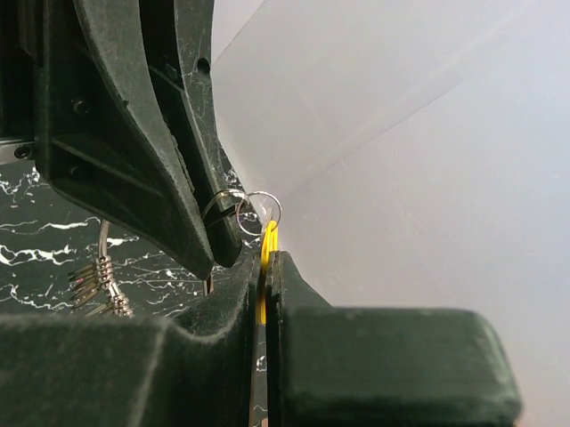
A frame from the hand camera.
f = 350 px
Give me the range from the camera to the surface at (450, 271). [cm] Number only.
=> 65.0
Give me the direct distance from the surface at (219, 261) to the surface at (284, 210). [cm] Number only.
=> 67.3
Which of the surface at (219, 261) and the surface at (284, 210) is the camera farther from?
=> surface at (284, 210)
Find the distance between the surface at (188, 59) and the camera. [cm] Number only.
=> 13.8
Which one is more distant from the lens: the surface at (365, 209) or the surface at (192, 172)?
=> surface at (365, 209)
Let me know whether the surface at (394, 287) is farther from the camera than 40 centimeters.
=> yep
